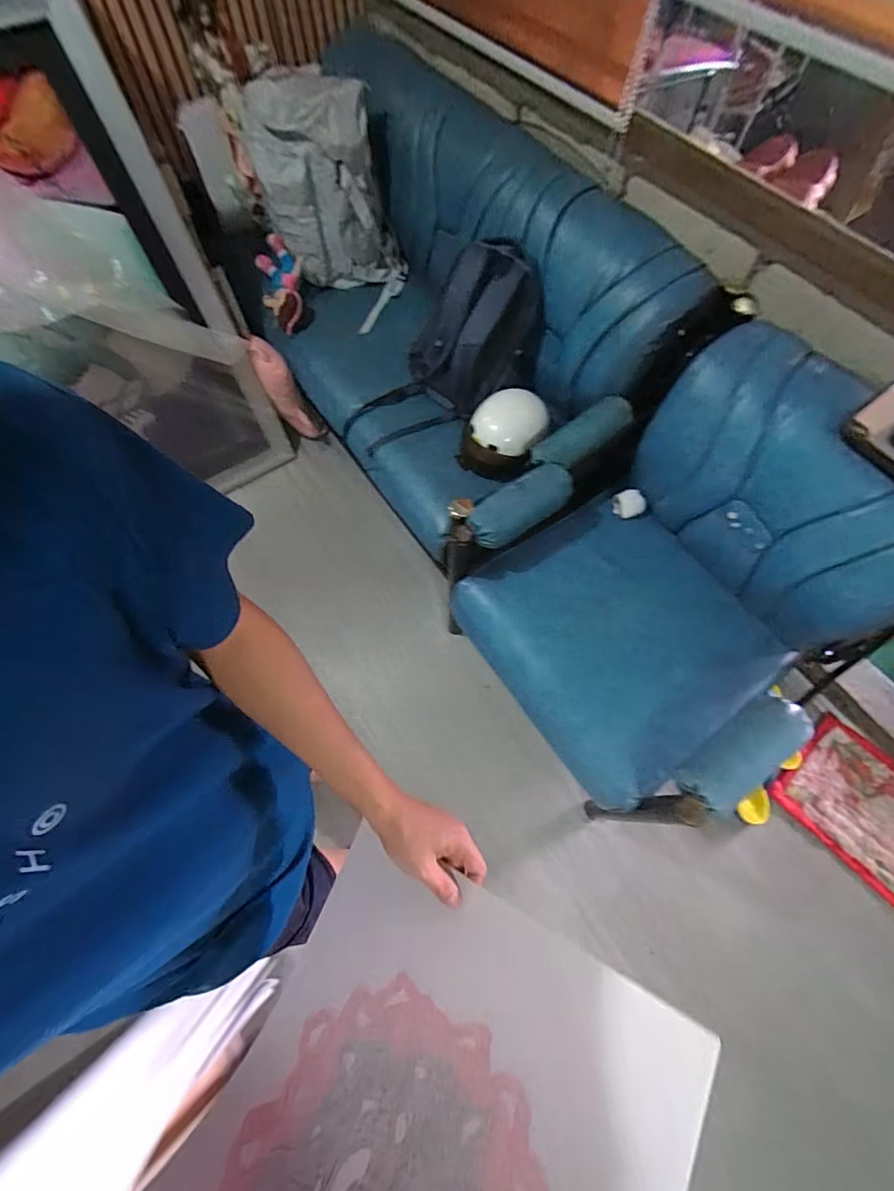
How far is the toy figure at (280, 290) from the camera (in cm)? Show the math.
Edges: (269, 233), (295, 333)
Physical size ≈ 33.1 cm
Size in pixels = sqrt((295 - 269)^2 + (333 - 233)^2) = 103 px
Focal length ≈ 470 px
Depth = focal length * physical size / size in pixels = 470 * 33.1 / 103 = 151.0 cm
